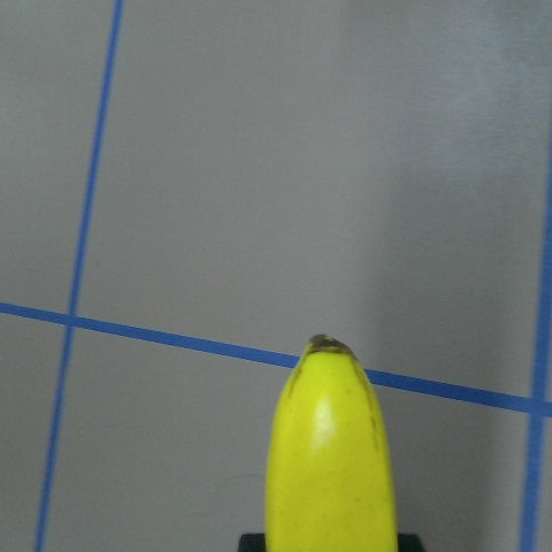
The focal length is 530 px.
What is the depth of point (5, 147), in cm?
56.1
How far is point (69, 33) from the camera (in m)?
0.54
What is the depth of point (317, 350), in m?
0.17
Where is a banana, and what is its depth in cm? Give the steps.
Location: (330, 495)
Edges: (270, 443), (386, 443)
Span in pixels = 386 − 270 = 116 px
Physical span ≈ 3.3 cm
Depth = focal length × physical span ÷ span in pixels = 530 × 3.3 ÷ 116 = 15.1 cm
